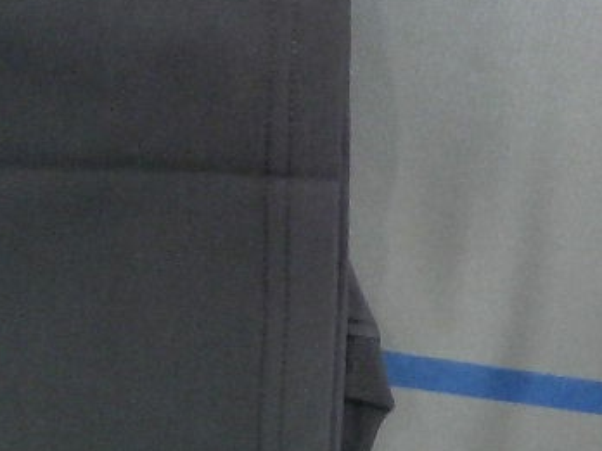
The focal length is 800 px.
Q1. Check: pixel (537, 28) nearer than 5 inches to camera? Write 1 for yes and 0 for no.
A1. 0

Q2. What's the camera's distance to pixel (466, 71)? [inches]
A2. Maybe 9.1 inches.

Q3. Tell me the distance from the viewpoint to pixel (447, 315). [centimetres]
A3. Estimated at 23.2 centimetres.

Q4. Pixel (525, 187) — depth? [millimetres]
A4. Looks like 232 millimetres.

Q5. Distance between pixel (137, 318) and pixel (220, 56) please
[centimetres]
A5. About 7.8 centimetres apart.

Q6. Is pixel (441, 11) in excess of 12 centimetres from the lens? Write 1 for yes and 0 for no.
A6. 1

